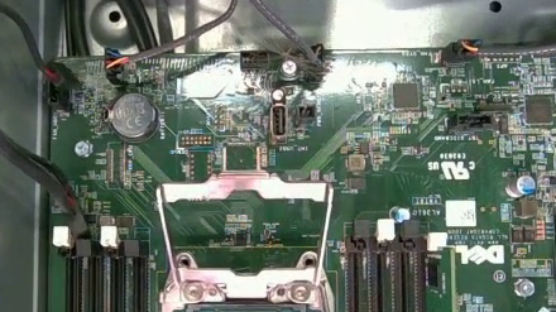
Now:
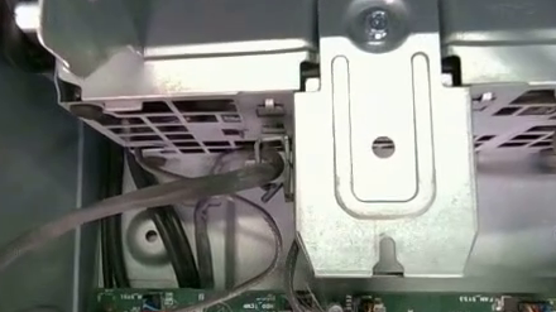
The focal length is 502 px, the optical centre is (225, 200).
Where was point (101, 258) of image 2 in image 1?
[66, 37]
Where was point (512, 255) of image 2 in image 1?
[449, 25]
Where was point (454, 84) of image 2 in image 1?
out of view
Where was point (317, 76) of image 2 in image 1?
out of view
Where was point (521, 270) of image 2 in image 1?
[457, 38]
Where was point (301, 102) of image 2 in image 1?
out of view
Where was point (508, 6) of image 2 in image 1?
out of view
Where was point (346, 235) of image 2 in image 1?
out of view
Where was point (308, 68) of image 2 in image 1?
out of view
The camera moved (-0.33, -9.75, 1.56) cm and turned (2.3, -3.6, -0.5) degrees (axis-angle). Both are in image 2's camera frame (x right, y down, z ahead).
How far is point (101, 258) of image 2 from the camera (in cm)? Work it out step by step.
Same point in image 1: (66, 37)
Lens distortion: small
Without the rotation = (66, 37) rotated by (-2.3, 3.6, 0.5) degrees = (103, 60)
Disparity in y = 60 - 258 = -198 px
Pixels from centre = 60 - 200 = -140 px
Depth = (focal length * move down - pixels from centre * move ahead) / disparity = (502 * (-9.75) - (-140) * 1.56) / (-198) = (-4894.5 - (-218.4)) / (-198) = -4676.1 / (-198) = 23.6 cm
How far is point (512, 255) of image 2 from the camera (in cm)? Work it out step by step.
Same point in image 1: (449, 25)
Lens distortion: small
Without the rotation = (449, 25) rotated by (-2.3, 3.6, 0.5) degrees = (486, 44)
Disparity in y = 44 - 255 = -211 px
Pixels from centre = 44 - 200 = -156 px
Depth = (focal length * move down - pixels from centre * move ahead) / disparity = (502 * (-9.75) - (-156) * 1.56) / (-211) = (-4894.5 - (-243.36)) / (-211) = -4651.14 / (-211) = 22.0 cm
